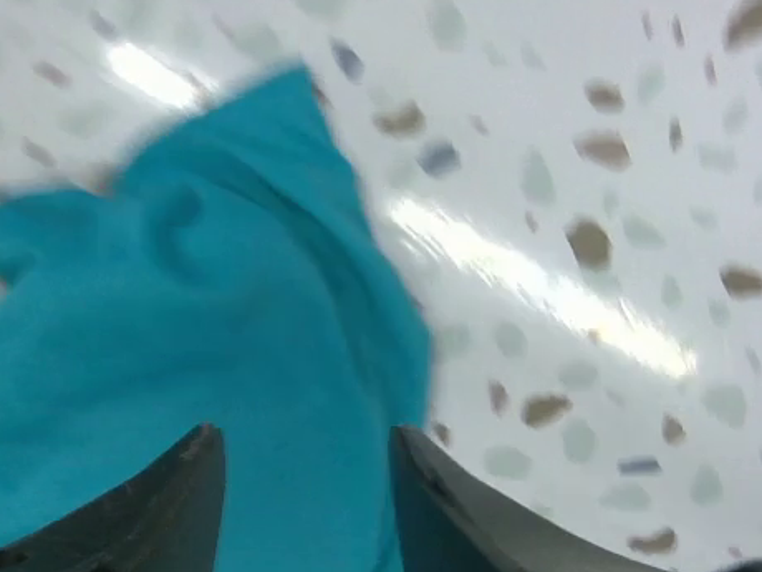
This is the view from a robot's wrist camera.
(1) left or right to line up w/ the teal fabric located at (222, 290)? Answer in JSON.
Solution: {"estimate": "left"}
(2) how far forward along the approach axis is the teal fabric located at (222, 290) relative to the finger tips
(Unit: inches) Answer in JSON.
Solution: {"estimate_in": 4.5}
